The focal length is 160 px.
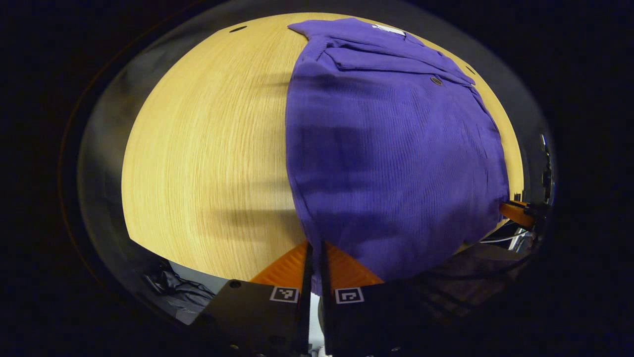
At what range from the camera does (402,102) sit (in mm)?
146

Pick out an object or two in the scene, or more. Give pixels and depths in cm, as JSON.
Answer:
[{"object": "purple button-up garment", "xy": [391, 144], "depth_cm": 13.9}, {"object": "wooden table", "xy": [207, 148], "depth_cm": 14.0}]

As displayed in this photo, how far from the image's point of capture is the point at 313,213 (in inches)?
5.17

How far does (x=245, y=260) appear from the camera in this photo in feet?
0.411

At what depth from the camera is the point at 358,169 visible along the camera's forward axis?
5.34 inches

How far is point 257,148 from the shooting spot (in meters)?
0.139

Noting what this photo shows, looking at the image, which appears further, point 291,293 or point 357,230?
point 357,230

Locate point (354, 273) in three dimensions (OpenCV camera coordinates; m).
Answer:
(0.025, 0.069, 0.086)

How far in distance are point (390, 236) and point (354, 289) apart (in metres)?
0.083

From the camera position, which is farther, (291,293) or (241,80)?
(241,80)

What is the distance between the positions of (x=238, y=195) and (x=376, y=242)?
5.36 inches

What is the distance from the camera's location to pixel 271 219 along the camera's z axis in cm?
13.1

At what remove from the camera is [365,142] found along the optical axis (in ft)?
0.455

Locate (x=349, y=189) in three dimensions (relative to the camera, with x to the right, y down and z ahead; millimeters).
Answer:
(29, 8, 134)

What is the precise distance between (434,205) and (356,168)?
98 mm

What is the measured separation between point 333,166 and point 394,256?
0.117m

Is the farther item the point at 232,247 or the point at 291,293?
the point at 232,247

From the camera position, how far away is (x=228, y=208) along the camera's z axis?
0.433 feet
